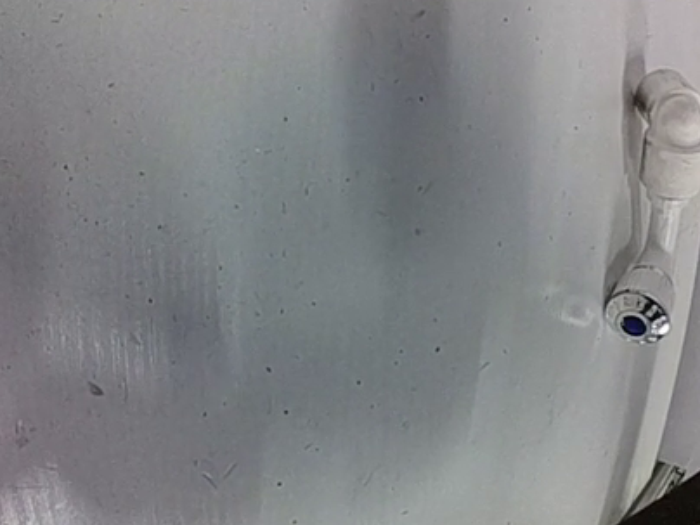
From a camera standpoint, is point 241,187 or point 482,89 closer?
point 241,187

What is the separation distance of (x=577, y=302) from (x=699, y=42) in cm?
30.3

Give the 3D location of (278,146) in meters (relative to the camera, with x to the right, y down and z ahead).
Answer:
(-0.016, -0.026, 0.129)

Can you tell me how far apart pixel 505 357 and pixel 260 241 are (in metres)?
0.136

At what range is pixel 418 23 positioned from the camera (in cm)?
15.5

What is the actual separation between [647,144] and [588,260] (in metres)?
0.074

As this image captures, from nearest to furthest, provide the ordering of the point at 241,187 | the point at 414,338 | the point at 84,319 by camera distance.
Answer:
the point at 84,319 < the point at 241,187 < the point at 414,338

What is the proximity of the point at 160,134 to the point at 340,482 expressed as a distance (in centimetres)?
11.1

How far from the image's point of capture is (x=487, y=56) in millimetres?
183

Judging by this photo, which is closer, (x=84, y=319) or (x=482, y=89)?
(x=84, y=319)

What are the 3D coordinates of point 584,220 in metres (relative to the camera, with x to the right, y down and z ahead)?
(0.112, -0.020, 0.266)

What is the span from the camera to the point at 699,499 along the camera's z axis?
0.124m

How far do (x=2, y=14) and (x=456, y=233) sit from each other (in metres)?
0.144

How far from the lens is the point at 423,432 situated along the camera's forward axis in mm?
194

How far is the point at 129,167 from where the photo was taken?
10.4 cm

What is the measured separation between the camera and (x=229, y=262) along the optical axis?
125 millimetres

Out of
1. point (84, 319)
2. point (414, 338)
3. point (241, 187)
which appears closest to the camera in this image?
point (84, 319)

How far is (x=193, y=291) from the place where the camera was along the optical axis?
120 millimetres

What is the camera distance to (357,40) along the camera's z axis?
14.0 cm

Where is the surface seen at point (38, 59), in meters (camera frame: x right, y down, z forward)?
(-0.053, -0.034, 0.087)

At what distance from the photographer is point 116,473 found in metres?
0.112

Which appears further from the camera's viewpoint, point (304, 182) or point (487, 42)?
point (487, 42)
